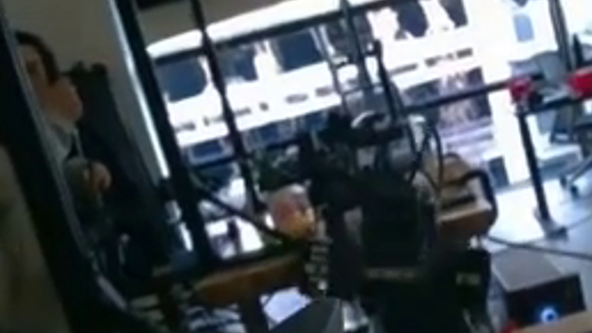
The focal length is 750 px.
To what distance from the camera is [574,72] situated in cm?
467.0

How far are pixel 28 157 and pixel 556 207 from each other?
4.57m

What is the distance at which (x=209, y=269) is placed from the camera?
212.4 centimetres

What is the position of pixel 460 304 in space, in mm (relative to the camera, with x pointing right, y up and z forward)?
(158, -132, 703)

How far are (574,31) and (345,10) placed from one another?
5.019 feet

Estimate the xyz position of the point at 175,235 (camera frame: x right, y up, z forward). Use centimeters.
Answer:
(-37.4, -22.6, 254.5)

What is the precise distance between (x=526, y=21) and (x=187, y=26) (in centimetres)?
216.2

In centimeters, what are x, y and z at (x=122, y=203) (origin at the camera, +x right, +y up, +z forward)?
(-51.4, -11.6, 245.0)

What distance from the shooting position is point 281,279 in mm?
1964

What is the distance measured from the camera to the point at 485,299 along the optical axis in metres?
0.70

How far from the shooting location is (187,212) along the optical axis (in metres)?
2.69

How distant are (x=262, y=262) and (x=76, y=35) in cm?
291.4

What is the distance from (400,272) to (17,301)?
1.51 meters

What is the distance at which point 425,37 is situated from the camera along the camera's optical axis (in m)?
4.95

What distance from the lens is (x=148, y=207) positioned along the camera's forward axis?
256.1 centimetres

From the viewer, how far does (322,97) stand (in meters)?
5.07

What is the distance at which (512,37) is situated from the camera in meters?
4.86
